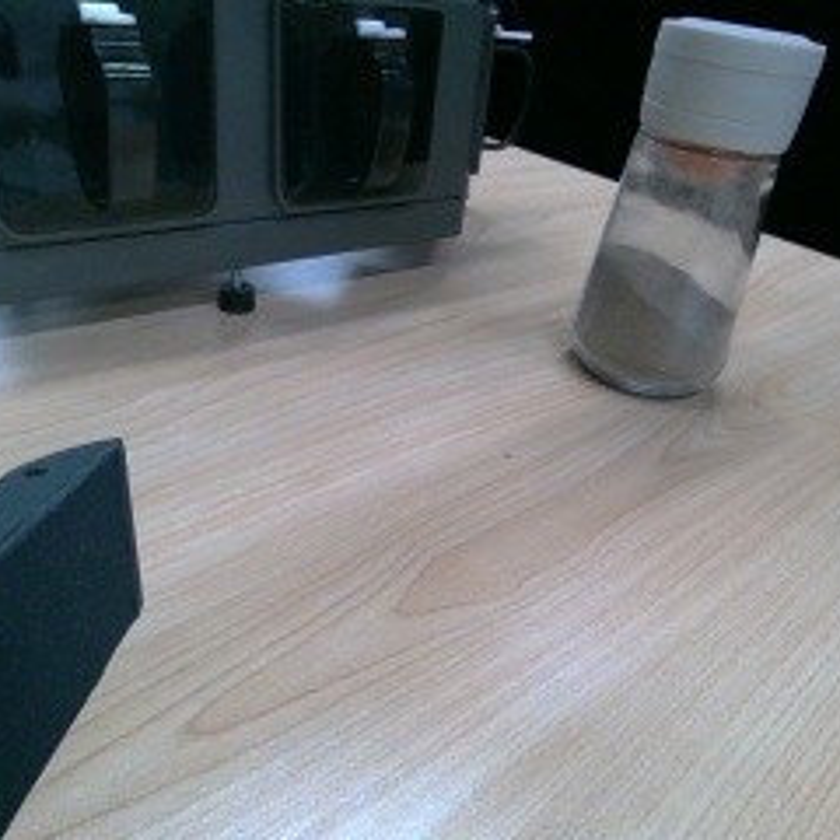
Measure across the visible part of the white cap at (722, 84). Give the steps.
Physical span ~ 5.7 cm
Edges: (648, 70), (806, 101)
Span in the image = sqrt((806 - 648)**2 + (101 - 70)**2) = 161 px
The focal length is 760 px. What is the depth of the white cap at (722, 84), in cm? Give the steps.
Distance = focal length * physical span / span in the image = 760 * 5.7 / 161 = 26.9 cm
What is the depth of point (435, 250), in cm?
45.3
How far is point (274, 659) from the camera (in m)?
0.181
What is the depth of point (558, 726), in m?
0.177
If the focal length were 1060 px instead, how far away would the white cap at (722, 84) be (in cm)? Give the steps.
Distance = focal length * physical span / span in the image = 1060 * 5.7 / 161 = 37.5 cm
